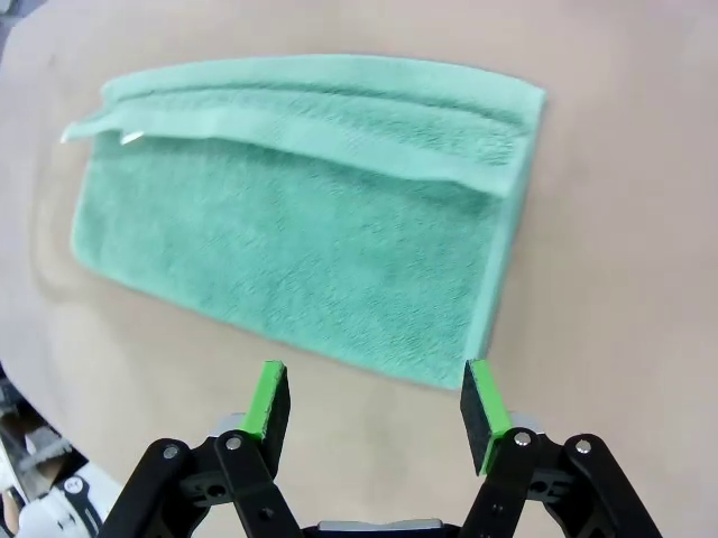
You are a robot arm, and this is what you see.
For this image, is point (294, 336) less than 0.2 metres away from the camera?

No

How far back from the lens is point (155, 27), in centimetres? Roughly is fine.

26 centimetres, roughly.

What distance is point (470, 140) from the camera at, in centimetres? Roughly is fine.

19 centimetres from the camera.

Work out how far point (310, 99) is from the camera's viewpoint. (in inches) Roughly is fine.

The camera is 9 inches from point (310, 99).

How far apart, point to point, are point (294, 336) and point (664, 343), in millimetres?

The distance is about 217 millimetres.

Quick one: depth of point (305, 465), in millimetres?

Somewhere near 270 millimetres.

